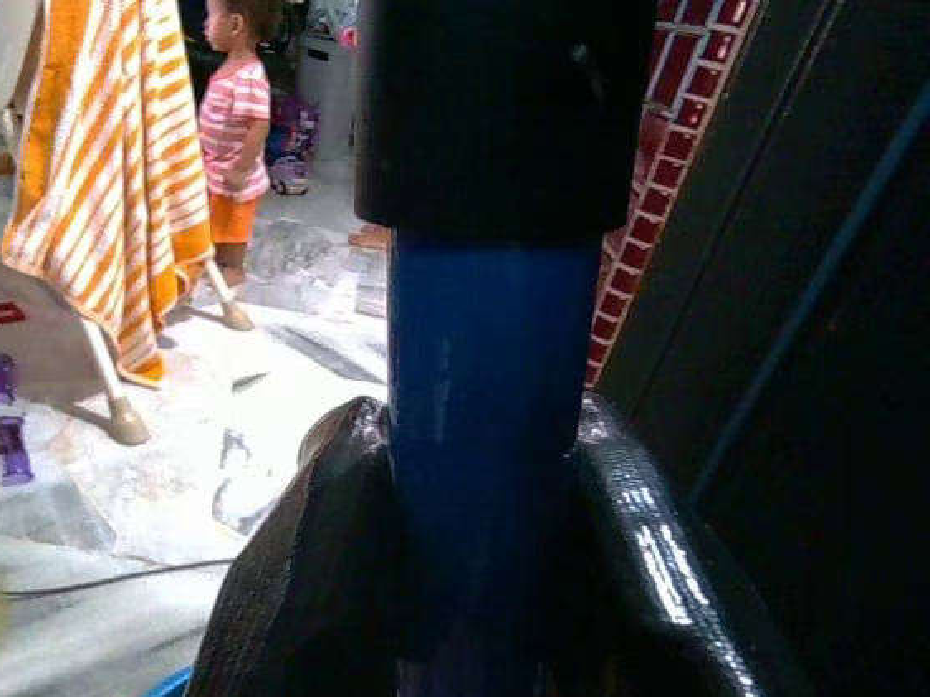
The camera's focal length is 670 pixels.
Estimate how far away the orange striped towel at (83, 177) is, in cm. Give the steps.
Real span ≈ 33.5 cm
Edge pixels: (18, 165), (205, 201)
Span in the image = sqrt((205 - 18)^2 + (201 - 165)^2) = 190 px
Distance = focal length * real span / span in the image = 670 * 33.5 / 190 = 118.1 cm
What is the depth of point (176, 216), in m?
1.307
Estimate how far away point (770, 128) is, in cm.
42.1
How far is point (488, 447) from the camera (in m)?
0.064
